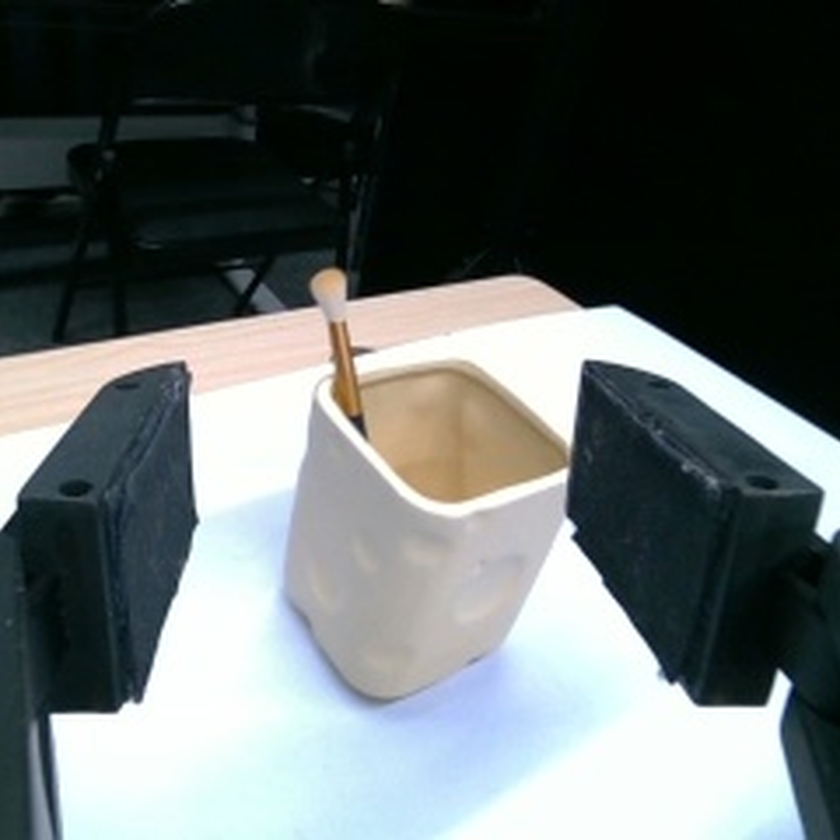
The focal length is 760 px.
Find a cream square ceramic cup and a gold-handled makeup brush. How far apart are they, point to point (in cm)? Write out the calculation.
Cream square ceramic cup: pixel (425, 519), depth ≈ 23.7 cm
Gold-handled makeup brush: pixel (327, 285), depth ≈ 26.7 cm
Gap in the image plane ≈ 8.4 cm
Depth gap = 26.7 - 23.7 = 3.0 cm
Distance = √(gap in the image plane² + depth gap²) = √(8.4² + 3.0²) = 8.9 cm
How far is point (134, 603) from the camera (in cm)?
8.1
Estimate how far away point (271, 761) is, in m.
0.275
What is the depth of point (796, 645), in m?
0.075
